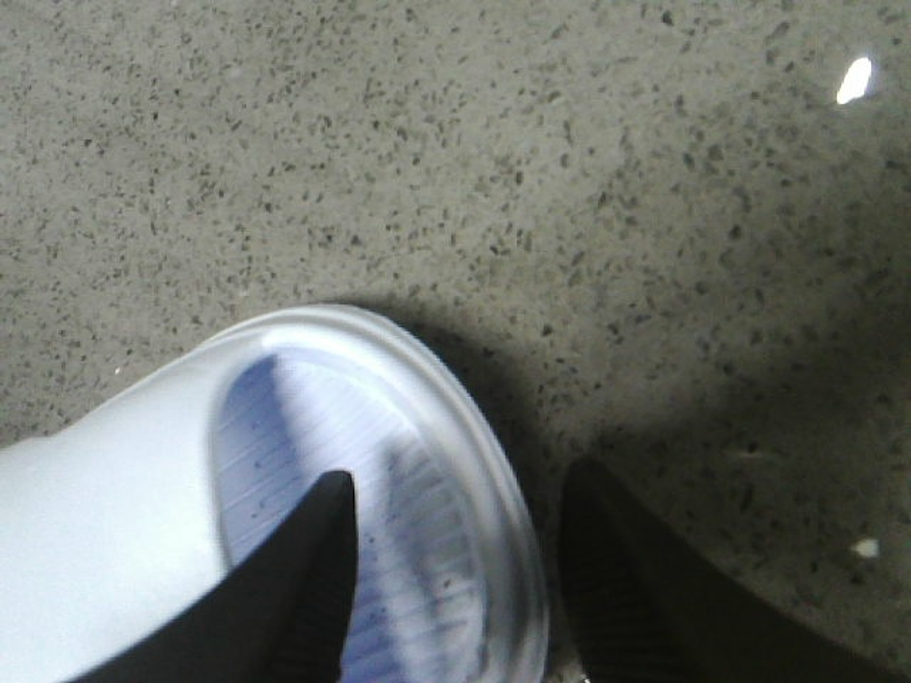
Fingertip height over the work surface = 26 mm
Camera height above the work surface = 134 mm
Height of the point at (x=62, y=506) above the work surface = 46 mm
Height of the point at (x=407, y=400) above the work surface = 27 mm
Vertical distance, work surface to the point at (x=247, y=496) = 29 mm
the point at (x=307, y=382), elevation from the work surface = 19 mm
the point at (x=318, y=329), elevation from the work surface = 25 mm
